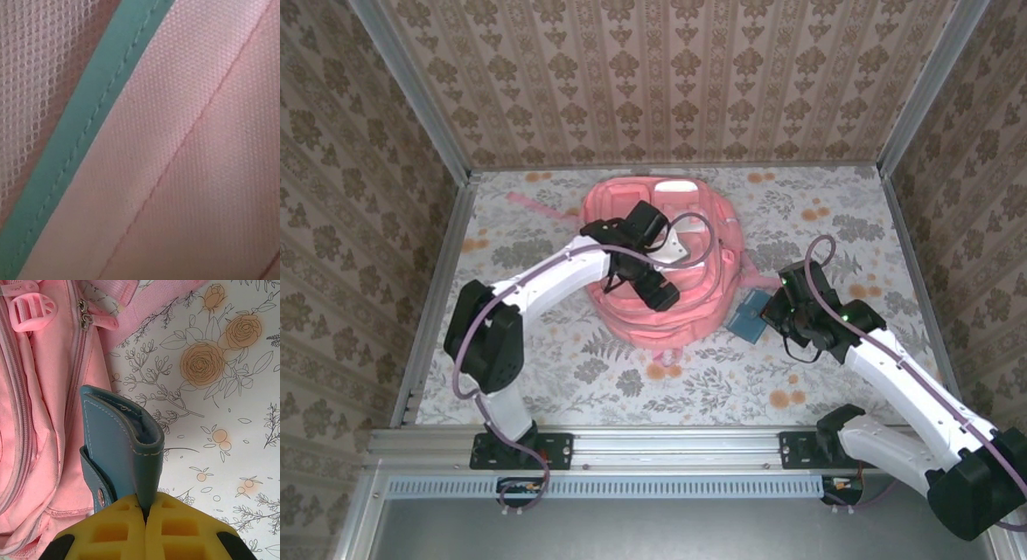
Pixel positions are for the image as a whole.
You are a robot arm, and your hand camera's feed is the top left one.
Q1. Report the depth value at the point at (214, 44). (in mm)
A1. That's 88 mm.

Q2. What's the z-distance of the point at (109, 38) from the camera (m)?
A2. Around 0.089 m.

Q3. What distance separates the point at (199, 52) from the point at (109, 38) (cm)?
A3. Close to 2.0 cm.

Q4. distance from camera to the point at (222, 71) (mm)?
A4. 91 mm from the camera.

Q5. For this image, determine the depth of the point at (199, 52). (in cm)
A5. It's 8.8 cm away.

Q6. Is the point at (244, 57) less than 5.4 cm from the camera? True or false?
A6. false

